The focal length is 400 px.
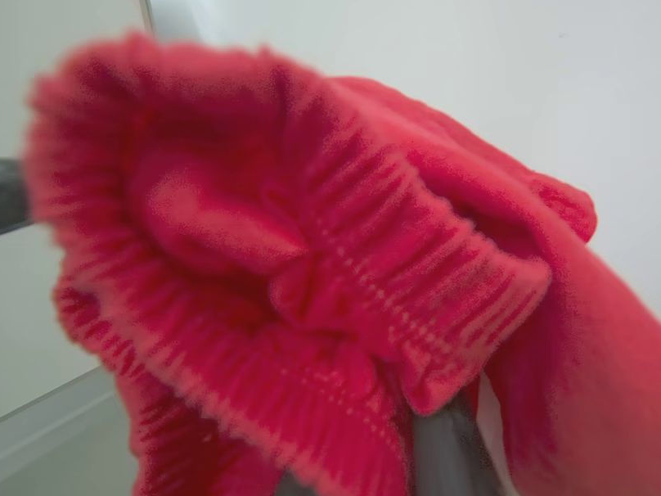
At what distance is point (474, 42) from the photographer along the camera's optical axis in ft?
1.604

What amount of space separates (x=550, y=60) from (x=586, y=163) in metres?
0.125

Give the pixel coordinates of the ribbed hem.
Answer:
(401, 298)

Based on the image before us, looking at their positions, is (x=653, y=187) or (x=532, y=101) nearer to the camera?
(x=653, y=187)

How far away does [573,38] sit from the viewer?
0.404 meters

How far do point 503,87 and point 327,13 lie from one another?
12.80 inches

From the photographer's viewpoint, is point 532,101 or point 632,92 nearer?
point 632,92

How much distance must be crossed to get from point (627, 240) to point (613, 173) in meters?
0.082

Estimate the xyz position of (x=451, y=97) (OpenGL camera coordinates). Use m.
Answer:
(0.165, 0.207, -0.538)

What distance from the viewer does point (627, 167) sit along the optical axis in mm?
401

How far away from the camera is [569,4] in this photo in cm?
39.7

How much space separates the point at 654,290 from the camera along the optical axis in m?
0.418

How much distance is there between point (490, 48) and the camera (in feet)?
1.565

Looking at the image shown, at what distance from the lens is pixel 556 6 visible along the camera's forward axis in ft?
1.336

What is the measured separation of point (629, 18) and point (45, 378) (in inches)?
37.08

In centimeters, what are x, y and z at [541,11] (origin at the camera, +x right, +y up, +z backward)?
(23.2, 26.4, -42.0)

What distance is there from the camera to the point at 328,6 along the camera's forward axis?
64.6cm
